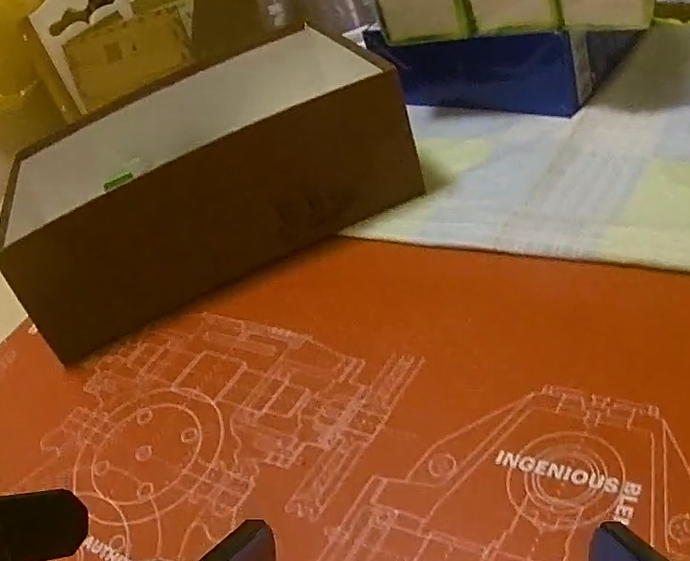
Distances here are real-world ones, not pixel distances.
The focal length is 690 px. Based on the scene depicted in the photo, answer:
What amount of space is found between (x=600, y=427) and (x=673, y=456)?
45 mm

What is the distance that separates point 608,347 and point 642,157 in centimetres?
22.6

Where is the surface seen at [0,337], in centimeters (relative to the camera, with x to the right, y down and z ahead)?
(-64.8, 8.8, 119.1)

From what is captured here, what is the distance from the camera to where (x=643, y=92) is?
627mm

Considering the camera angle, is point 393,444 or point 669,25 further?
point 669,25

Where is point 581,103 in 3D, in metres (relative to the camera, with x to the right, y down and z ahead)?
(0.219, -0.173, 0.621)

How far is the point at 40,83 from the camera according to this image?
1.61 metres

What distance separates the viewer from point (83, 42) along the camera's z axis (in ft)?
4.83

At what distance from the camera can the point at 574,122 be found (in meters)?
0.61

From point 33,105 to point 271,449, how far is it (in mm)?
1578

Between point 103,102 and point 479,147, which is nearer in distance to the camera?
point 479,147

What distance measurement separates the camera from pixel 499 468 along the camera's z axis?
1.148ft

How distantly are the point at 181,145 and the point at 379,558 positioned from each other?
53.6cm

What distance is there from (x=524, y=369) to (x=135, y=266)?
12.08 inches

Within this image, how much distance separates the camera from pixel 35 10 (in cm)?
150.9

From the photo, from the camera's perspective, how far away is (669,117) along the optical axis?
1.903 ft

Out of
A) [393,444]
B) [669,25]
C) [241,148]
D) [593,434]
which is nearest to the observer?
[593,434]

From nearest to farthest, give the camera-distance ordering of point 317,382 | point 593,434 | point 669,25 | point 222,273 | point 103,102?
point 593,434 < point 317,382 < point 222,273 < point 669,25 < point 103,102

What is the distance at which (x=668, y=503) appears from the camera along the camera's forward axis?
0.30 metres

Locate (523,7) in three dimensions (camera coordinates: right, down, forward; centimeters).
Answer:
(15.1, -24.7, 57.5)

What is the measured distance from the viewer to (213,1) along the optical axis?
4.490ft

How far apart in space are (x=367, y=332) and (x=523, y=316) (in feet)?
0.34
